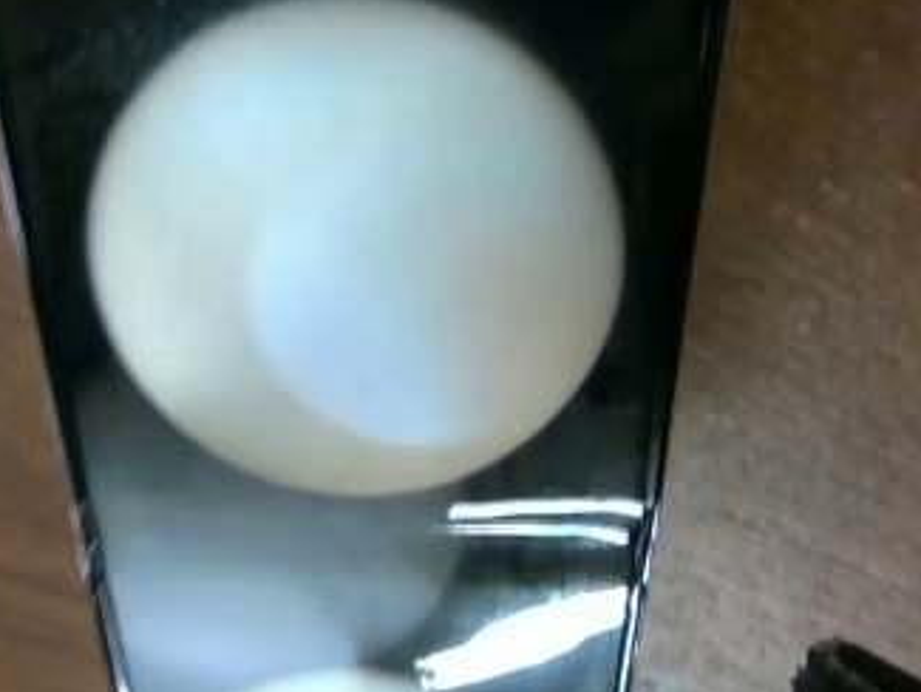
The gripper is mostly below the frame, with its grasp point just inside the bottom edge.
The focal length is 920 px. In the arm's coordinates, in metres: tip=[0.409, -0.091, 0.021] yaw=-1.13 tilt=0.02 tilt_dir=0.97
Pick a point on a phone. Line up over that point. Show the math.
Phone: pixel (369, 645)
Spot straight below the gripper: (377, 534)
Gap right in the image ≈ -0.001 m
Gap up in the image ≈ -0.018 m
Image right, in the arm's axes = (cos(yaw), sin(yaw)) = (cos(-1.13), sin(-1.13)) = (0.427, -0.904)
Image up, in the arm's axes = (-sin(yaw), cos(yaw)) = (0.904, 0.427)
Move = gap right × image right + gap up × image up = -0.001 × (0.427, -0.904) + (-0.018) × (0.904, 0.427) = (-0.017, -0.007) m
Target = tip + move = (0.409, -0.091) + (-0.017, -0.007) = (0.392, -0.098) m
Length of the move = √((-0.017)² + (-0.007)²) = 0.018 m
Lined up before moving (within 0.02 m)? 0.018 < 0.02, so yes
